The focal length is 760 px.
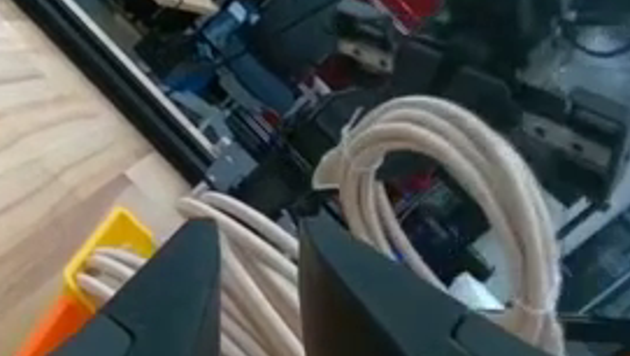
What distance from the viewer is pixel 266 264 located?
332 mm

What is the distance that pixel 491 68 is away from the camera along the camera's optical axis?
1.384 feet

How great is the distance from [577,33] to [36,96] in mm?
412

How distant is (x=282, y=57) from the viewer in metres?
3.434

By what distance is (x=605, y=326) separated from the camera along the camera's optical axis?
30.79 inches

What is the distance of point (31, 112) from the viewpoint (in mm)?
572

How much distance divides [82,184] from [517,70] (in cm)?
32.3

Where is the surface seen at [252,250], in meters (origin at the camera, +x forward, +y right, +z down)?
(0.331, -0.028, 0.031)

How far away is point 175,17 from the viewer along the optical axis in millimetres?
2341

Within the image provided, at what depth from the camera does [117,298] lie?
7.8 centimetres

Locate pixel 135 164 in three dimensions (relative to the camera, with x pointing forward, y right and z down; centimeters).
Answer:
(68.7, -16.8, -1.3)

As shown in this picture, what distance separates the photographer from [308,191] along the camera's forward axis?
0.764 m

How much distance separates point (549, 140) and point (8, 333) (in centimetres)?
29.5

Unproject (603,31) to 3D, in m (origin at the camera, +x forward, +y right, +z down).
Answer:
(0.461, 0.164, -0.086)

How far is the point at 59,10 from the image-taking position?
0.794 meters

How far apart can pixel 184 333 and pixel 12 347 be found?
32.5 centimetres
